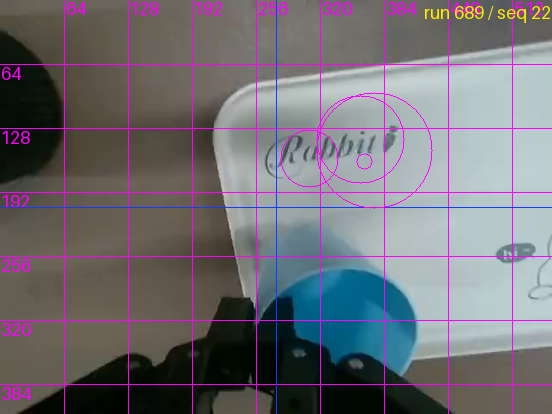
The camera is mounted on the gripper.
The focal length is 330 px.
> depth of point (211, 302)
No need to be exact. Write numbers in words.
two hundred sixty-three millimetres
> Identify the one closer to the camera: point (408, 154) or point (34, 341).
point (408, 154)
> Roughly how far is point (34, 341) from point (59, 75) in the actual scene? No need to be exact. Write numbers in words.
two hundred eighteen millimetres
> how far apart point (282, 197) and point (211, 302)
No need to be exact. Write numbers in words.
one hundred four millimetres
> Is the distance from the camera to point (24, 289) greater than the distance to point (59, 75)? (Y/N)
Y
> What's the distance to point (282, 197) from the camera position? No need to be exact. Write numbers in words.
two hundred thirty-one millimetres
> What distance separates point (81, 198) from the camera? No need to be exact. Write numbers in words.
two hundred thirty-four millimetres
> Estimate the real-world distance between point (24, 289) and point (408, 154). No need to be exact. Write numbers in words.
three hundred six millimetres
